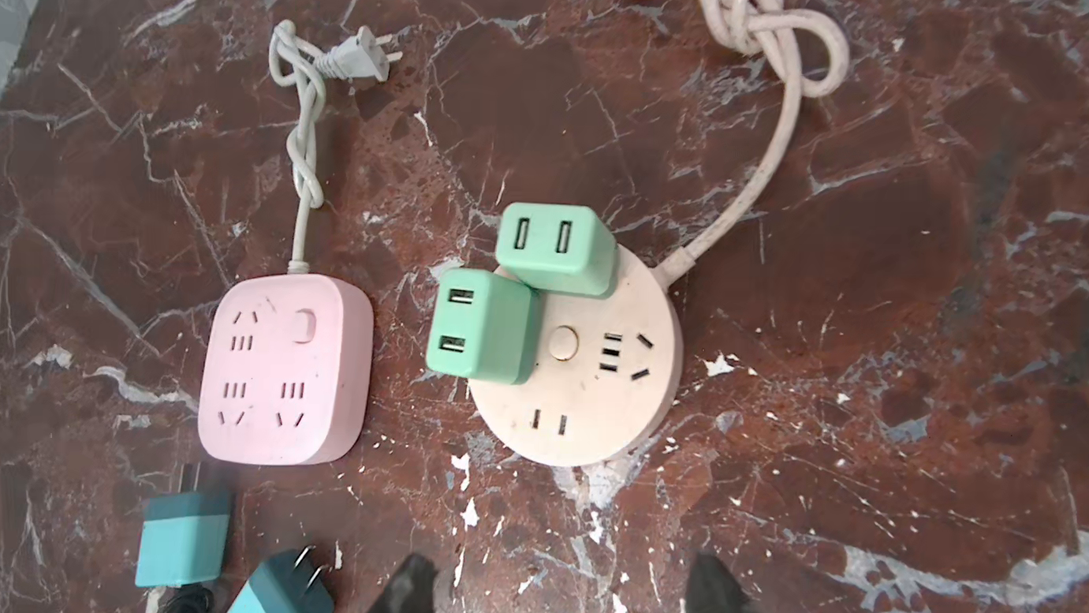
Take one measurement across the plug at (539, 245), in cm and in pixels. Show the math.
Actual size ≈ 4.9 cm
Edges: (497, 241), (617, 255)
Size in pixels = √((617 − 497)² + (255 − 241)²) = 121 px
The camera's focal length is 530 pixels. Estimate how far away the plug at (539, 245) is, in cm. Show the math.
Distance from the camera = focal length × actual size / size in pixels = 530 × 4.9 / 121 = 21.5 cm
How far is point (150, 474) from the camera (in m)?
0.35
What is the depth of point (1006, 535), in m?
0.20
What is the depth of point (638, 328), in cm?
23.5
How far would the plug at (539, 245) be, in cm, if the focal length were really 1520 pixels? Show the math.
Distance from the camera = focal length × actual size / size in pixels = 1520 × 4.9 / 121 = 61.6 cm
